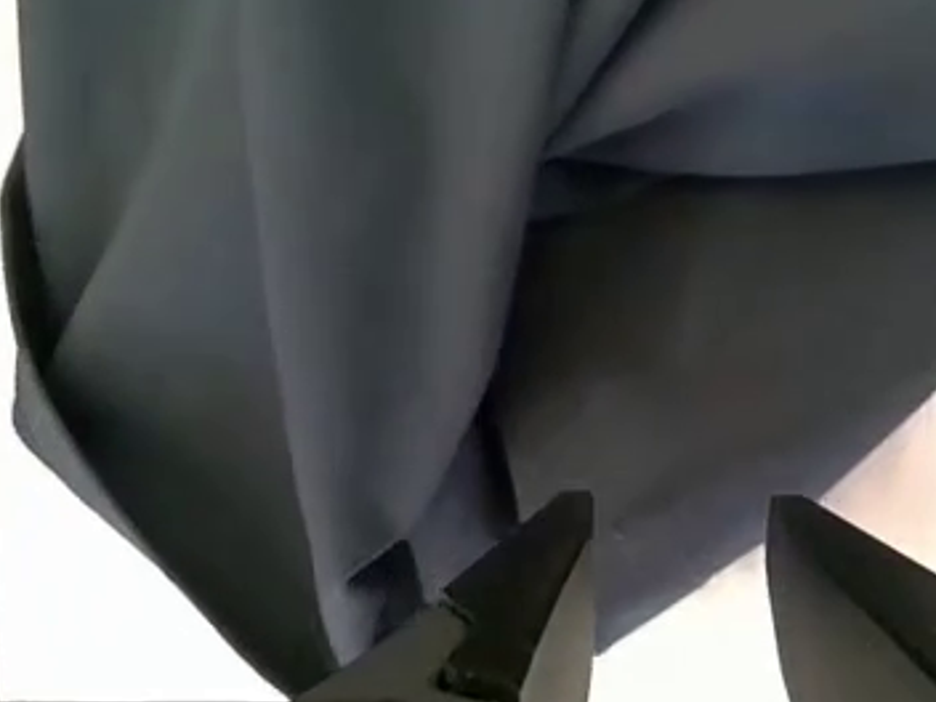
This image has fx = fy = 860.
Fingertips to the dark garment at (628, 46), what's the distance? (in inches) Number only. 2.7
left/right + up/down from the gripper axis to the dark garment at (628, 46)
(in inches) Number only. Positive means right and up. (-0.2, 2.3)
